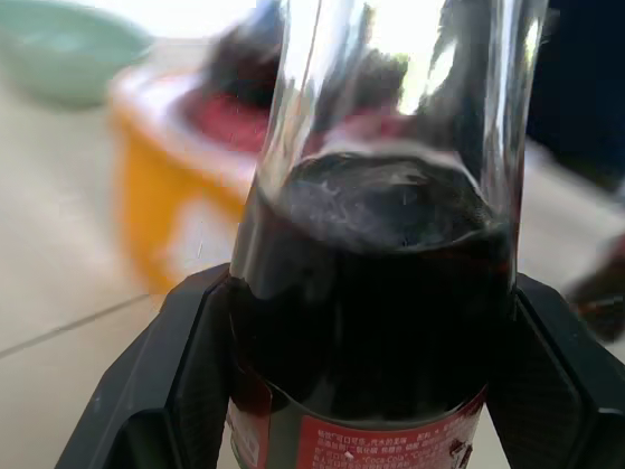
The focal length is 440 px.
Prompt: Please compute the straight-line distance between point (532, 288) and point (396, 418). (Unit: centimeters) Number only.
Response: 3

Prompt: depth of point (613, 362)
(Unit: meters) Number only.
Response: 0.06

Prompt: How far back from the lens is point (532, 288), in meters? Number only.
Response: 0.08

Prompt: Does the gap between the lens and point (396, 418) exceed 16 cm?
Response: no

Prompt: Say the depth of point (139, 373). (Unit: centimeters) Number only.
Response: 6

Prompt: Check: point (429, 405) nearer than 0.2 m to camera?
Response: yes

